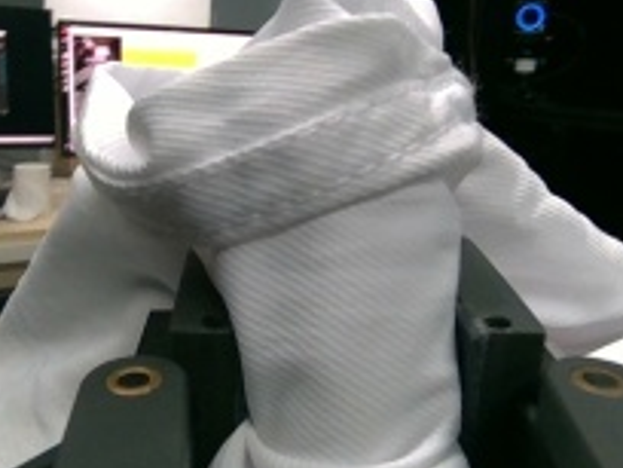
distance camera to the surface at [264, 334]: 8 centimetres
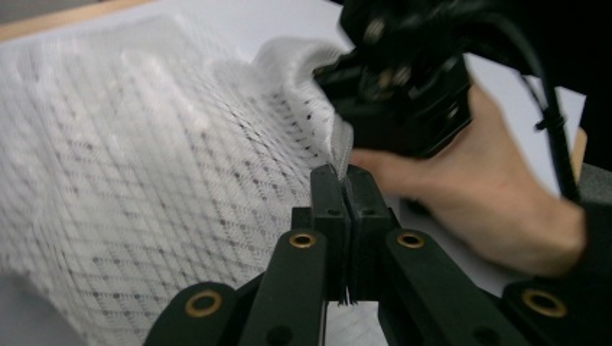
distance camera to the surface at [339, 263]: 8 centimetres
